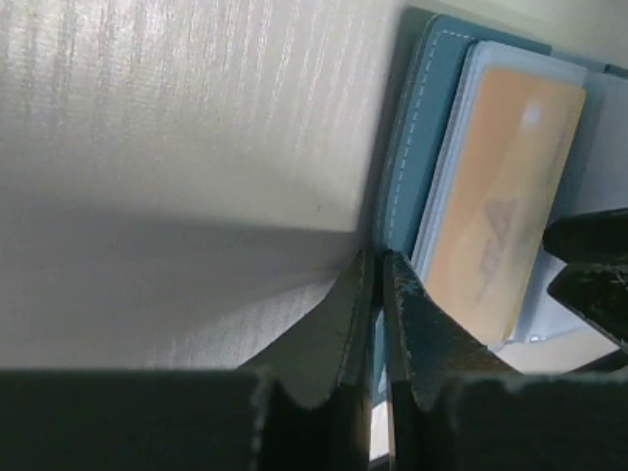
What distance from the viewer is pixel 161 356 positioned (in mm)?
127

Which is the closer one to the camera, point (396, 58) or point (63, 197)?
point (63, 197)

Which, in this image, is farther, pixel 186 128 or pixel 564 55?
pixel 564 55

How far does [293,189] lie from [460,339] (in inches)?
2.20

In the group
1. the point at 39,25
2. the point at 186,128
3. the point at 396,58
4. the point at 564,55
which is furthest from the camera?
the point at 564,55

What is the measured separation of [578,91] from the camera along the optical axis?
0.592ft

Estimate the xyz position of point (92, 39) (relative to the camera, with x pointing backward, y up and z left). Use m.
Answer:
(-0.096, 0.030, 0.034)

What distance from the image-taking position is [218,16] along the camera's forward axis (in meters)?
0.107

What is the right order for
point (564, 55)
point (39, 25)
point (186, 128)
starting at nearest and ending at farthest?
1. point (39, 25)
2. point (186, 128)
3. point (564, 55)

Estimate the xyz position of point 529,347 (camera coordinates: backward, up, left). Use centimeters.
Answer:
(-24.5, -4.6, -8.8)

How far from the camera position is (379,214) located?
149 mm

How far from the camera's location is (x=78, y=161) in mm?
102

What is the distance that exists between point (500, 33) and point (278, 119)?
0.222 ft

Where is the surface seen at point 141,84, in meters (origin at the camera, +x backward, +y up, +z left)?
(-0.103, 0.025, 0.028)

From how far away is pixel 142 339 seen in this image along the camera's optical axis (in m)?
0.122

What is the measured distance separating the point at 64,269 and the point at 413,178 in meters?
0.080

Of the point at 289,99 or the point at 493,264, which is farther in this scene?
the point at 493,264

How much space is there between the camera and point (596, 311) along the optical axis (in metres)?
0.175

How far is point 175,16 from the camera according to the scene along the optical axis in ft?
0.335

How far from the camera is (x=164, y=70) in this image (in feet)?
0.343

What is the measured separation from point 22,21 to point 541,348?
0.749ft

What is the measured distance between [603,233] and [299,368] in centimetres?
14.2
